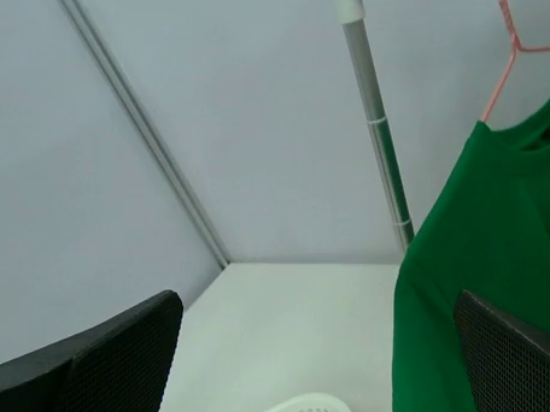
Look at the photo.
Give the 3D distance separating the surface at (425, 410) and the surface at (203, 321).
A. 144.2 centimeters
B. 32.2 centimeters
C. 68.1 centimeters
C. 68.1 centimeters
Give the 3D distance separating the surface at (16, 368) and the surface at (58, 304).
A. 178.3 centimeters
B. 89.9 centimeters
B. 89.9 centimeters
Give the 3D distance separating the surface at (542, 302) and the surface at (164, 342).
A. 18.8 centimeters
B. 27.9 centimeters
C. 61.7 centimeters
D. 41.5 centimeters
D. 41.5 centimeters
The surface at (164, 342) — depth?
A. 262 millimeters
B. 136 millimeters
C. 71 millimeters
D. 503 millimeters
B. 136 millimeters
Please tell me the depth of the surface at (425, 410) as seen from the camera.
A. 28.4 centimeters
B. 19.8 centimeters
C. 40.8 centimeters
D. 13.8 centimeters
C. 40.8 centimeters
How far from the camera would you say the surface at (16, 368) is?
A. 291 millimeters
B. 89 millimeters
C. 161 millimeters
B. 89 millimeters
